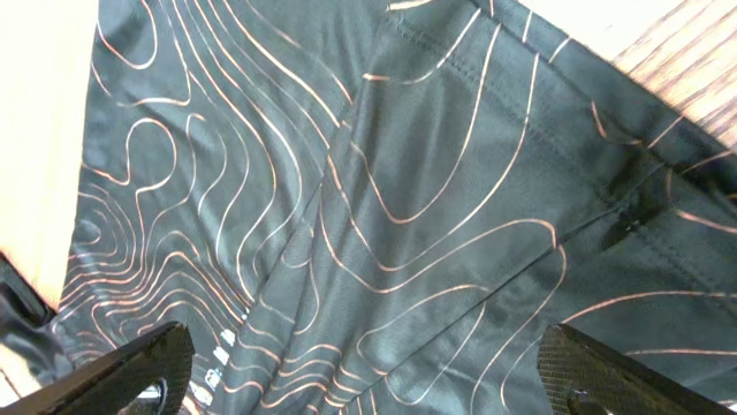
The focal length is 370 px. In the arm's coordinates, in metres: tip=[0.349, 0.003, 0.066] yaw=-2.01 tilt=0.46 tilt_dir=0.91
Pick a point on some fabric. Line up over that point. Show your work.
Fabric: pixel (389, 186)
Going straight down, the gripper lands at: (443, 236)
Error right in the picture: about -0.025 m
Error up in the picture: about 0.019 m
Picture right, in the arm's axes = (cos(yaw), sin(yaw)) = (cos(-2.01), sin(-2.01)) = (-0.425, -0.905)
Picture up, in the arm's axes = (-sin(yaw), cos(yaw)) = (0.905, -0.425)
Move = error right * picture right + error up * picture up = -0.025 * (-0.425, -0.905) + 0.019 * (0.905, -0.425) = (0.028, 0.015) m
Target = tip + move = (0.349, 0.003) + (0.028, 0.015) = (0.377, 0.018) m
Length of the move = sqrt(0.028^2 + 0.015^2) = 0.032 m
Lined up before the move (within 0.02 m)? 0.032 >= 0.02, so no
